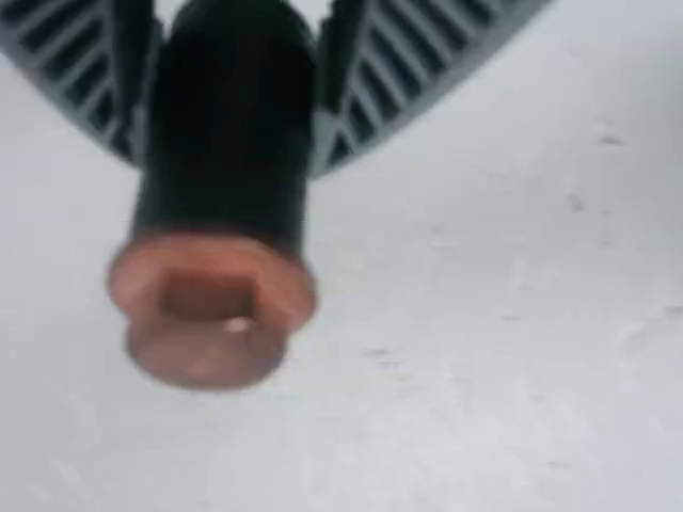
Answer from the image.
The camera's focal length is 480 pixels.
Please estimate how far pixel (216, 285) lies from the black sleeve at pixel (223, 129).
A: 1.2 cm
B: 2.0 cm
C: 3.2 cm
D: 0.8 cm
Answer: C
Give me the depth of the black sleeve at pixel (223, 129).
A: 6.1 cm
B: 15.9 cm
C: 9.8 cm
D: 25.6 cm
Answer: C
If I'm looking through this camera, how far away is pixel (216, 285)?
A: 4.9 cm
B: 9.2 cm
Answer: B
